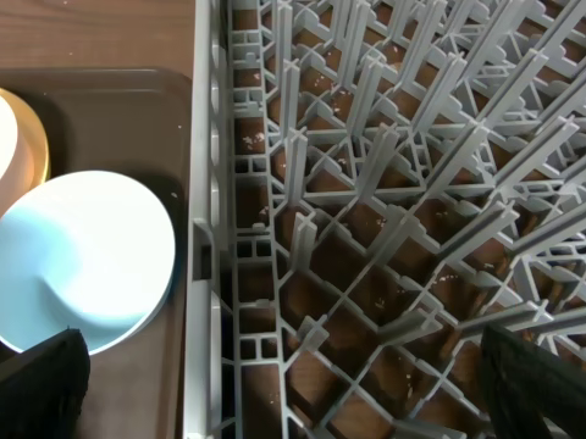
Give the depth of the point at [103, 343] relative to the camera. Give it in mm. approximately 226 millimeters
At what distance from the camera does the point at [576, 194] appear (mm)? approximately 302 millimeters
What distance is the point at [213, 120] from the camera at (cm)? approximately 21.9 centimeters
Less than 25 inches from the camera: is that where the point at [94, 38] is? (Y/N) Y
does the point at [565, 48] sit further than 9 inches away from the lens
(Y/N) Y
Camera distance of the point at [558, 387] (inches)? approximately 2.8 inches
